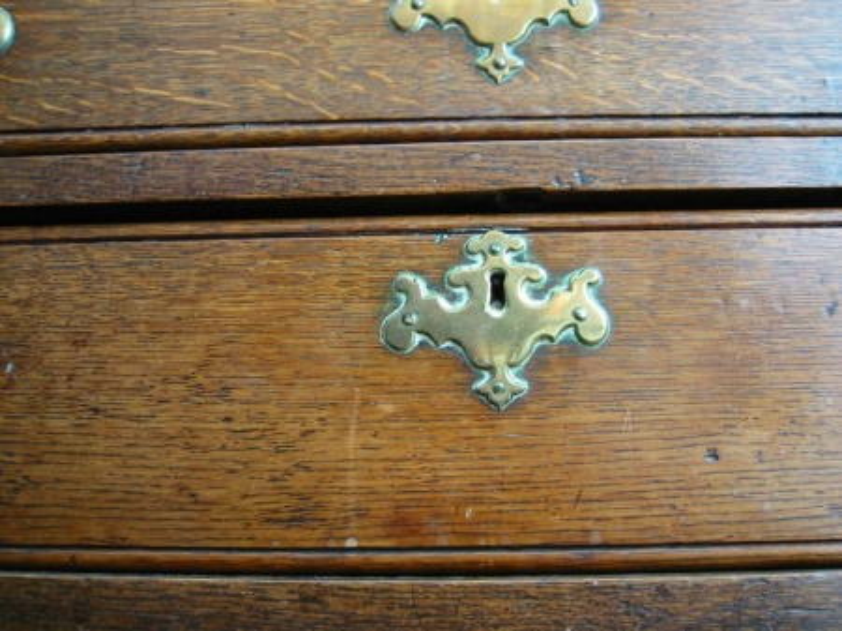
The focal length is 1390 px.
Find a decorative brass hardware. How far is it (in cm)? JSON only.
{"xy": [496, 313], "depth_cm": 44.2}
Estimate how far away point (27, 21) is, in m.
0.478
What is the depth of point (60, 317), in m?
0.446
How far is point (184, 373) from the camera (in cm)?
43.8
